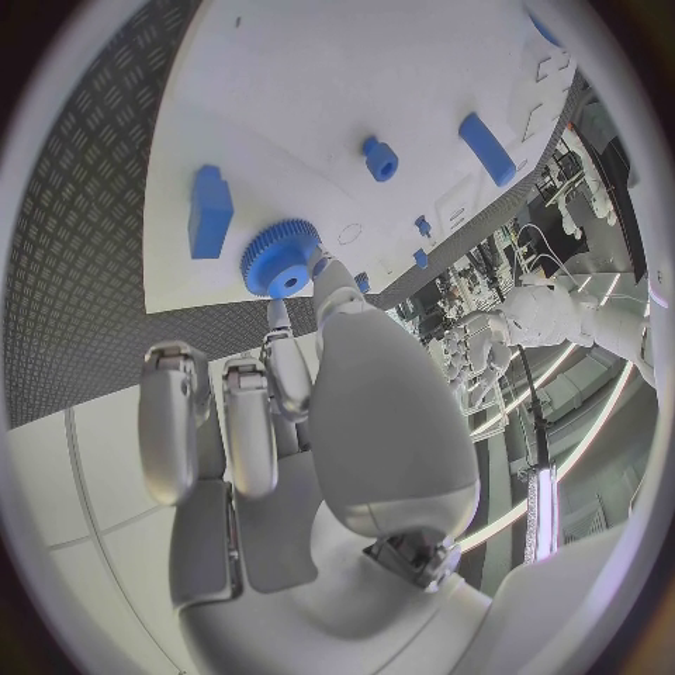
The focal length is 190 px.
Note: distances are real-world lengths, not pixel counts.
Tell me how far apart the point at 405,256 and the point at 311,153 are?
24.9cm

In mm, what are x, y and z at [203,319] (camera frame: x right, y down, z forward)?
(-117, -12, 152)

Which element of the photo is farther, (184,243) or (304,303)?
(304,303)

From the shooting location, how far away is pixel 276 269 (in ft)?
0.36

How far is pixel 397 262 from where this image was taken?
28.6 centimetres

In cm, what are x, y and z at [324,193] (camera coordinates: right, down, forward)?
(-0.4, -6.8, 10.0)

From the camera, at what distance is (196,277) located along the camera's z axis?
103 millimetres

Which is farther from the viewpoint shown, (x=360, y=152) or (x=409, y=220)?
(x=409, y=220)

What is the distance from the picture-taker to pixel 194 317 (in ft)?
0.46

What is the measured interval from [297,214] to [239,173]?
45 millimetres

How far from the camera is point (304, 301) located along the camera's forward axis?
10.67 inches

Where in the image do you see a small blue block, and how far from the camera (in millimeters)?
(213, 211), 50 millimeters

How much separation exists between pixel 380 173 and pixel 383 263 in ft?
0.65

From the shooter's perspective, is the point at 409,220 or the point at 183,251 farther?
the point at 409,220

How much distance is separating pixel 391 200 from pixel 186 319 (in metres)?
0.19

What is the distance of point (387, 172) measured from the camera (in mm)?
70

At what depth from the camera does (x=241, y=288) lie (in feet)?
0.47

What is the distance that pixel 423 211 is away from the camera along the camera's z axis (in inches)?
6.89
